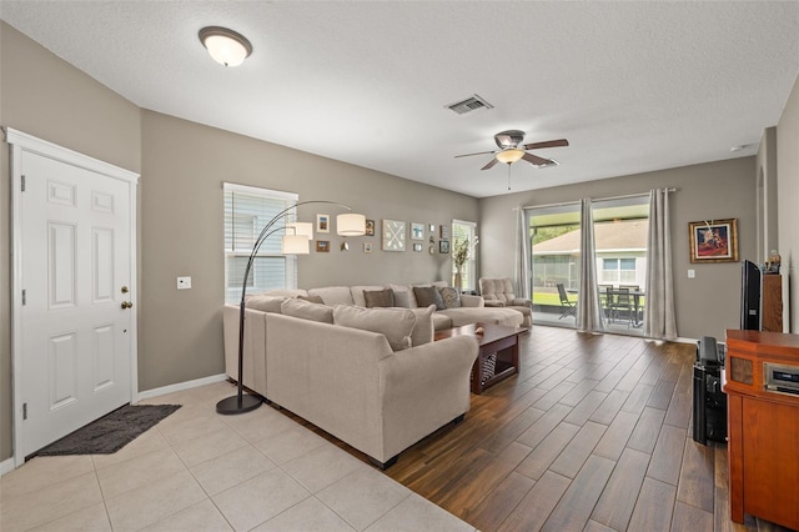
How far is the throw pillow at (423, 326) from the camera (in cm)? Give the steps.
Opposite edges: (423, 307), (422, 345)
True size ~ 27.7 cm
Apparent size = sqrt((423 - 422)**2 + (345 - 307)**2) = 38 px
Focal length ~ 340 px
Depth = focal length * true size / apparent size = 340 * 27.7 / 38 = 247.8 cm
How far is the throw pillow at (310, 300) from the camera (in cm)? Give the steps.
Opposite edges: (296, 297), (324, 302)
True size ~ 35.4 cm
Apparent size = sqrt((324 - 296)**2 + (302 - 297)**2) = 28 px
Depth = focal length * true size / apparent size = 340 * 35.4 / 28 = 429.9 cm
